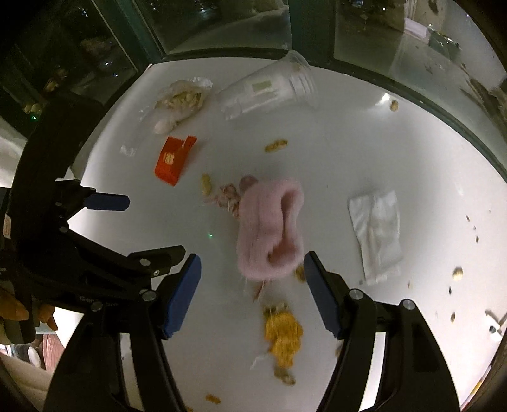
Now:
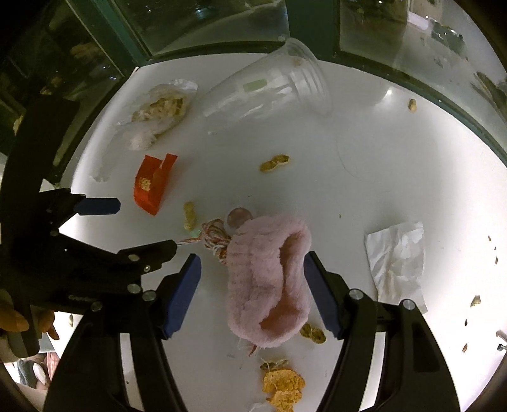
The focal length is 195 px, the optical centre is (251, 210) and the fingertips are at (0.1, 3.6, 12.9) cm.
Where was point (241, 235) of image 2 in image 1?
[250, 192]
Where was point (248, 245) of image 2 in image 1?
[256, 198]
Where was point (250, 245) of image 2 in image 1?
[258, 198]
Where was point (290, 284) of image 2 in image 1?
[288, 228]
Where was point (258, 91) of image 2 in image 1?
[264, 90]
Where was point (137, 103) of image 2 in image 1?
[161, 93]
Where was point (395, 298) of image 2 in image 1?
[375, 252]
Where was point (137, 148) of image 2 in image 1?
[159, 131]
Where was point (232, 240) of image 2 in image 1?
[243, 198]
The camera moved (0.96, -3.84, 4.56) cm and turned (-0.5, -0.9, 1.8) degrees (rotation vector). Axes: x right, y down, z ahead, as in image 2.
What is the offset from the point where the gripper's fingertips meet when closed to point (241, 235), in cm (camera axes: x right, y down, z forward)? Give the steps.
In image 1: (250, 192)
Lens distortion: small
Without the rotation = (250, 192) rotated by (0.5, 0.9, -1.8) degrees = (252, 190)
Disparity in y = 190 - 235 = -45 px
Pixels from centre = 190 - 210 = -20 px
Depth = (focal length * move down - pixels from centre * move ahead) / disparity = (195 * (-3.84) - (-20) * 4.56) / (-45) = (-748.8 - (-91.2)) / (-45) = -657.6 / (-45) = 14.6 cm
Right of the camera = (x - centre x) * depth / focal length = (241 - 251) * 14.6 / 195 = -0.7 cm
Down from the camera = (y - centre y) * depth / focal length = (235 - 210) * 14.6 / 195 = 1.9 cm
Offset = (right, down, depth) - fingertips = (-0.7, 1.9, 14.6) - (0.1, 3.6, 12.9) = (-0.8, -1.7, 1.7) cm
Between the fingers? no
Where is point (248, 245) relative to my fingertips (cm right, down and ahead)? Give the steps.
In image 1: (256, 198)
Lens distortion: small
Without the rotation = (256, 198) rotated by (0.5, 0.9, -1.8) degrees = (259, 196)
Disparity in y = 196 - 245 = -49 px
Pixels from centre = 196 - 210 = -14 px
Depth = (focal length * move down - pixels from centre * move ahead) / disparity = (195 * (-3.84) - (-14) * 4.56) / (-49) = (-748.8 - (-63.84)) / (-49) = -684.96 / (-49) = 14.0 cm
Right of the camera = (x - centre x) * depth / focal length = (248 - 251) * 14.0 / 195 = -0.2 cm
Down from the camera = (y - centre y) * depth / focal length = (245 - 210) * 14.0 / 195 = 2.5 cm
Offset = (right, down, depth) - fingertips = (-0.2, 2.5, 14.0) - (0.1, 3.6, 12.9) = (-0.3, -1.1, 1.1) cm
Between the fingers? maybe
